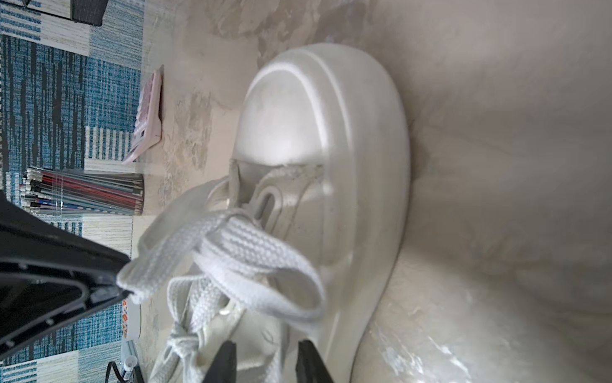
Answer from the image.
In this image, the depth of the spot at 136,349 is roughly 21.9 inches.
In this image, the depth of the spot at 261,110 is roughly 4.7 inches.
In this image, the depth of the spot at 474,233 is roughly 4.3 inches.
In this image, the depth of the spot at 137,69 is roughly 25.1 inches.
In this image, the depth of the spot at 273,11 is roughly 8.1 inches.
